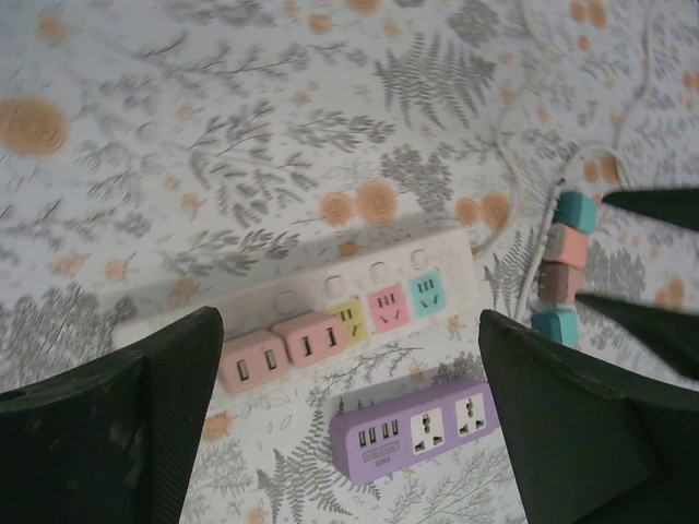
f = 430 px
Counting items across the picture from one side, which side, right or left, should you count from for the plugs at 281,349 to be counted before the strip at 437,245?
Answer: left
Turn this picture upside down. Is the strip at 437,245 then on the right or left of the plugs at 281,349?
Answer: left
